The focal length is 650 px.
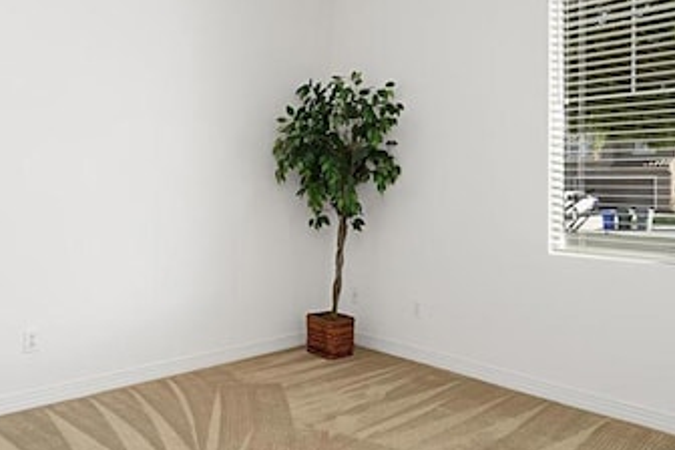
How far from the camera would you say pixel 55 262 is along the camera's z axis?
11.5 feet

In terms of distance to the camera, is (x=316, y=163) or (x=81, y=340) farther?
(x=316, y=163)

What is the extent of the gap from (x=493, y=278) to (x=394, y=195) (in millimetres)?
920

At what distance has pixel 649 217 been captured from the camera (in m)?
3.47

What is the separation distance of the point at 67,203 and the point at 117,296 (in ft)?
2.07

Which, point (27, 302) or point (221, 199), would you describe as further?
point (221, 199)

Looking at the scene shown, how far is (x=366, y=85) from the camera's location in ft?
15.3

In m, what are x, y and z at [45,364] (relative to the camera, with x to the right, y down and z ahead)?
(-1.60, 0.76, 3.49)

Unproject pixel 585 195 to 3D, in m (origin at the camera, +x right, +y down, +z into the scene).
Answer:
(1.36, -0.17, 3.71)

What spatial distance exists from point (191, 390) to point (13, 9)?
7.60 ft

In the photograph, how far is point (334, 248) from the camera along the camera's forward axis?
4985mm

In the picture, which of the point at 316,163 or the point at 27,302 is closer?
the point at 27,302

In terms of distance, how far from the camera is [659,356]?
3.36 metres

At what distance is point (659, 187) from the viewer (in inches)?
135

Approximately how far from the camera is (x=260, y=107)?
4468mm

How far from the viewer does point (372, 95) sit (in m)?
4.56

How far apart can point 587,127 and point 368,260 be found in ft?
5.83

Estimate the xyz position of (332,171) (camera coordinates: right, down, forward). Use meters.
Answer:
(-0.04, -0.35, 4.19)

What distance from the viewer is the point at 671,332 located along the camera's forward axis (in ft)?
10.9

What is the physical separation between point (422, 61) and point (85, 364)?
2.80 metres

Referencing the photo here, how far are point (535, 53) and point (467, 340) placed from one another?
177 cm
